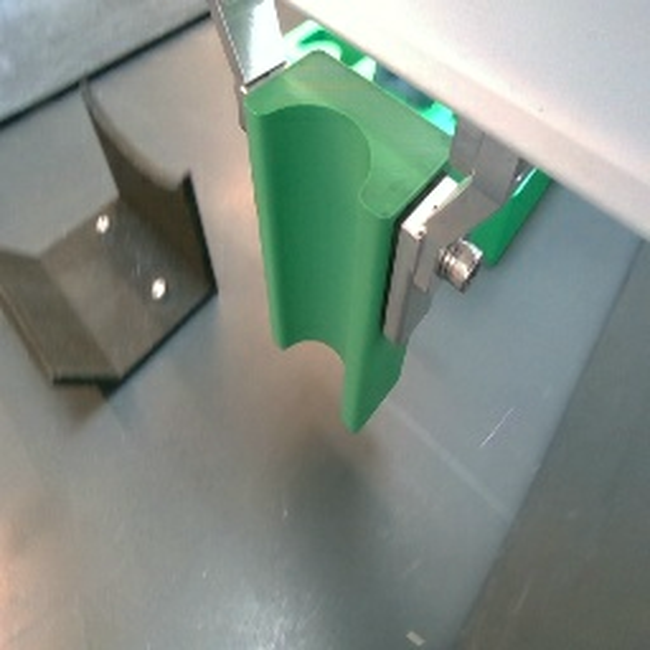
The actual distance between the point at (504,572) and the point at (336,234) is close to 0.138 m.
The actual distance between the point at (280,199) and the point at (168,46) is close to 0.410 m.
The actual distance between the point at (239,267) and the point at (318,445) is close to 0.120 m.
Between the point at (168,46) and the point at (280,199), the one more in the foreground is the point at (280,199).
